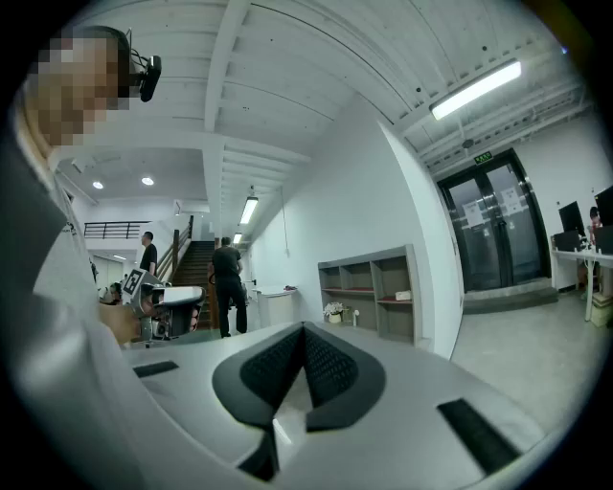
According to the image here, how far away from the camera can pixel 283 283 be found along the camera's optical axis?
101.80 inches

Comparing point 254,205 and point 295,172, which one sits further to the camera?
point 254,205

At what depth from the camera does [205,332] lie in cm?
201.4

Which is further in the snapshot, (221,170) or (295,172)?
(295,172)

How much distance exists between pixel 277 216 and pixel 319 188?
141.7 cm

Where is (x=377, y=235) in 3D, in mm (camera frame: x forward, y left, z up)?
(1005, -532, 55)

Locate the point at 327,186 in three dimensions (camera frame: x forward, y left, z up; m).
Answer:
(1.501, -0.226, 0.627)

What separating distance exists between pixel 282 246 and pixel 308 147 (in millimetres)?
1685

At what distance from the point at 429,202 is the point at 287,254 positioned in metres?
2.044

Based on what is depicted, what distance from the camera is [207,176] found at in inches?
64.32

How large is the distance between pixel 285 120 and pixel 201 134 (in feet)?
2.957

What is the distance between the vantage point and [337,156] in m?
1.341

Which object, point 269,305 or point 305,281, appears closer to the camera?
point 269,305

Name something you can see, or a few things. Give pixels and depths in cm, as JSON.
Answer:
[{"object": "tissues", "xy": [402, 296], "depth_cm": 72.5}]

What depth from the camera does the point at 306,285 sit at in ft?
6.222

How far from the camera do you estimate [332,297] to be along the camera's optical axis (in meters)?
1.397

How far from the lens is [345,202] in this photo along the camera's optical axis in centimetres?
128.1

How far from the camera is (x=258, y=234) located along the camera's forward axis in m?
4.260
